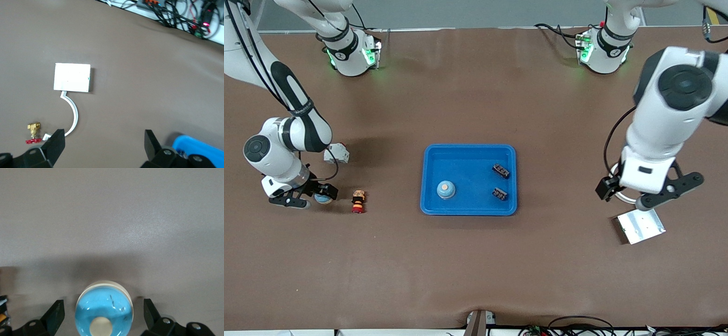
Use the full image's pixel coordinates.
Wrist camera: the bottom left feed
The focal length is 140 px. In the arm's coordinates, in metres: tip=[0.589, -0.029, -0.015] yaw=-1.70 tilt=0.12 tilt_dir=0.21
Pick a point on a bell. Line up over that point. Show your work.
Bell: pixel (104, 311)
Spot straight below the gripper: (103, 301)
Offset right in the image: about 0.004 m
Offset up in the image: about 0.007 m (measured in the arm's xy plane; from this camera angle, the point appears below the landing spot)
Image right, in the arm's axes = (cos(yaw), sin(yaw)) = (cos(-1.70), sin(-1.70)) = (-0.129, -0.992)
Image up, in the arm's axes = (-sin(yaw), cos(yaw)) = (0.992, -0.129)
Move = offset right * image right + offset up * image up = 0.004 * (-0.129, -0.992) + 0.007 * (0.992, -0.129) = (0.006, -0.005) m
New position = tip + move = (0.589, -0.029) + (0.006, -0.005) = (0.595, -0.034) m
Length of the move = sqrt(0.006^2 + (-0.005)^2) = 0.008 m
Lined up before moving (within 0.02 m)? 0.008 < 0.02, so yes
